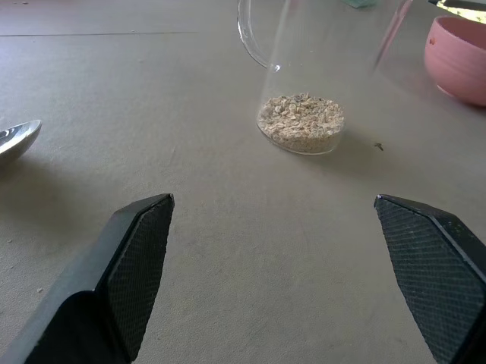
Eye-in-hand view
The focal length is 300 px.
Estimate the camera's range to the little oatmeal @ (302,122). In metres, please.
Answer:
0.216 m
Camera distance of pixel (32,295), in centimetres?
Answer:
11.0 cm
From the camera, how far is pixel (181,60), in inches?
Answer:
10.0 in
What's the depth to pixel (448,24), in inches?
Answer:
13.1 in
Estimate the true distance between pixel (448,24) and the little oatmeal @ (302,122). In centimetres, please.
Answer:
26.0 cm
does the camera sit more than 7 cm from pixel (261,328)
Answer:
yes
